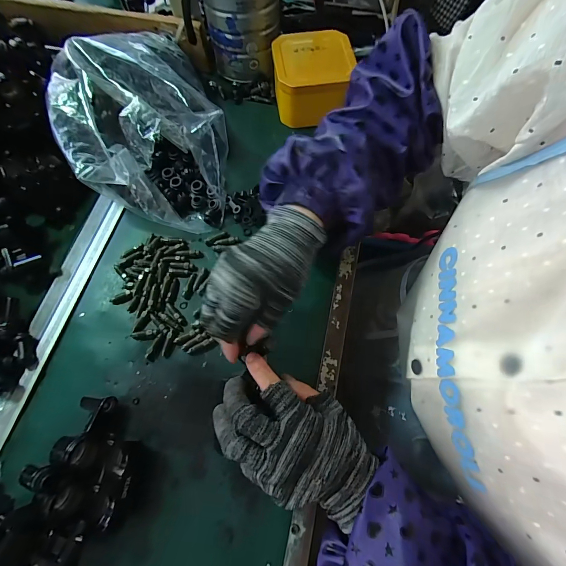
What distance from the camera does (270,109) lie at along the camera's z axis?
454 mm

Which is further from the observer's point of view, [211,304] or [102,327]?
[102,327]

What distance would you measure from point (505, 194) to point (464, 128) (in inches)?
2.12

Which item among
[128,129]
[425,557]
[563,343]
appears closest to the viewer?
[563,343]

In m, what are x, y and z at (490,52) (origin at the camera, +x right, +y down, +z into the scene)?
(0.137, -0.152, 0.209)

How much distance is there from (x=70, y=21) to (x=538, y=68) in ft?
1.976

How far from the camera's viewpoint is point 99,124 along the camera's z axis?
37.9 cm

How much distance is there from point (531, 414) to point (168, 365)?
292 mm

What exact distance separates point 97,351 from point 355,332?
33.4cm

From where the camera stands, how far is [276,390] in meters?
0.235

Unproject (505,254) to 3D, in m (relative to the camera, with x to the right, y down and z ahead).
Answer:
(0.139, -0.018, 0.198)

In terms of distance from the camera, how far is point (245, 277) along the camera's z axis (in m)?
0.223

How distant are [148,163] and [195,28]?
0.217 metres

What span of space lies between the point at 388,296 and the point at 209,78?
431 millimetres

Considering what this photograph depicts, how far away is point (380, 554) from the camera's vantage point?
208mm

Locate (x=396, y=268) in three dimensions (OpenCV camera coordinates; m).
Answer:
(0.177, -0.023, 0.495)

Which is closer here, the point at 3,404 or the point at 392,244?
the point at 3,404

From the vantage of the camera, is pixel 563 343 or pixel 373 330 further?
pixel 373 330

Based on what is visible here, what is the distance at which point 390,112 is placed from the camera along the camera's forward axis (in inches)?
9.90

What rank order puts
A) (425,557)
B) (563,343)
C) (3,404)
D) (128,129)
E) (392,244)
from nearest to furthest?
(563,343)
(425,557)
(3,404)
(128,129)
(392,244)

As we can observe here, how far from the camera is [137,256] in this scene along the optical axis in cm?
36.1

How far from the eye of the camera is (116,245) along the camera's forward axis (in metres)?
0.373

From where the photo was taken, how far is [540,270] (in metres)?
0.178
